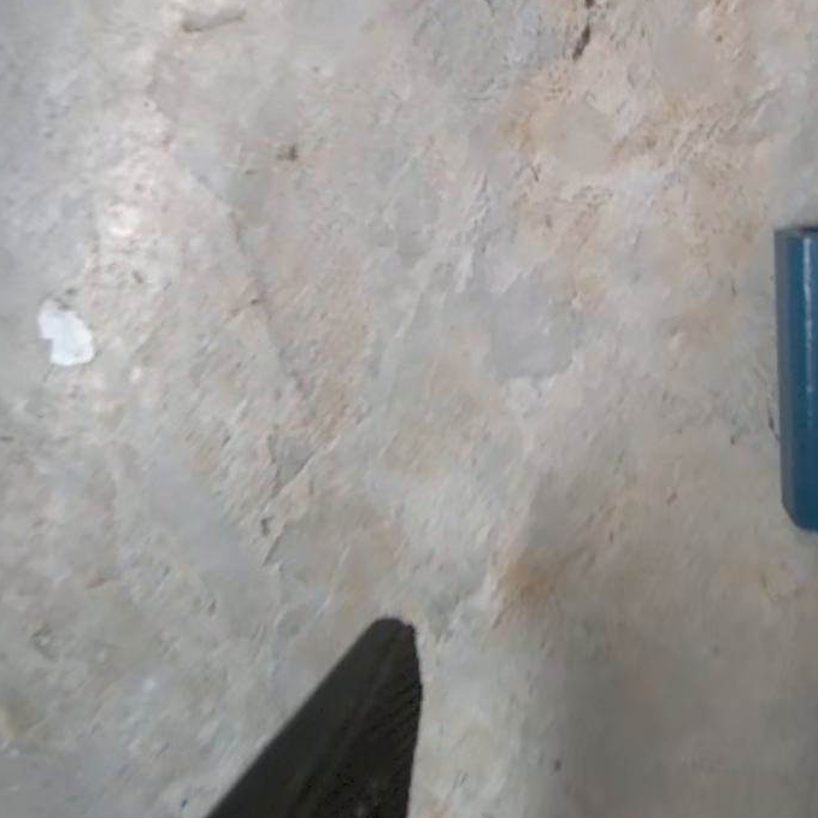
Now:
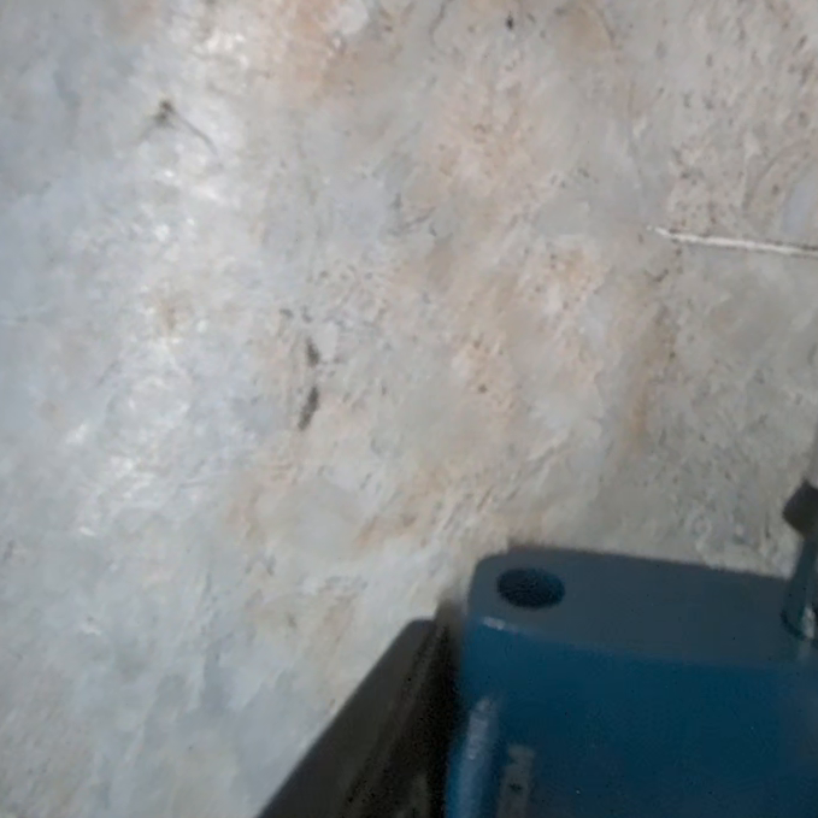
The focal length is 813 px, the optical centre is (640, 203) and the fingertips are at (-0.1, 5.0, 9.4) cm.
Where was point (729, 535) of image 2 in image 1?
out of view
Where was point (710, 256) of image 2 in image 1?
out of view
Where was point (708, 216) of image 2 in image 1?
out of view
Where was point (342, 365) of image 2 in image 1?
[612, 9]
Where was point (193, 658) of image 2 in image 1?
[464, 248]
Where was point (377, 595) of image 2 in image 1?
[620, 204]
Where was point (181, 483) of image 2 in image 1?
[472, 97]
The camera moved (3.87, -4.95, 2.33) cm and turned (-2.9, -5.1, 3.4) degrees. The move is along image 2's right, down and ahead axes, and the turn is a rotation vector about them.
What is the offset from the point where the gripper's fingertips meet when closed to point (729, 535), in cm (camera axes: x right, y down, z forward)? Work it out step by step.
Same point in image 1: out of view, so can't triangulate
Depth by eye ≈ 9.6 cm
Right of the camera ≈ 1.1 cm
Down from the camera ≈ 3.6 cm
Offset = (right, down, depth) - fingertips = (1.1, 3.6, 9.6) - (-0.1, 5.0, 9.4) = (1.2, -1.4, 0.2) cm
Between the fingers? maybe
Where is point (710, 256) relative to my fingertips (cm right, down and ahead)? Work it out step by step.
Same point in image 1: out of view, so can't triangulate
Depth by eye ≈ 9.2 cm
Right of the camera = (x - centre x) × depth / focal length = (710 - 640) × 9.2 / 813 = 0.8 cm
Down from the camera = (y - centre y) × depth / focal length = (256 - 203) × 9.2 / 813 = 0.6 cm
Offset = (right, down, depth) - fingertips = (0.8, 0.6, 9.2) - (-0.1, 5.0, 9.4) = (0.9, -4.4, -0.2) cm
Between the fingers? no
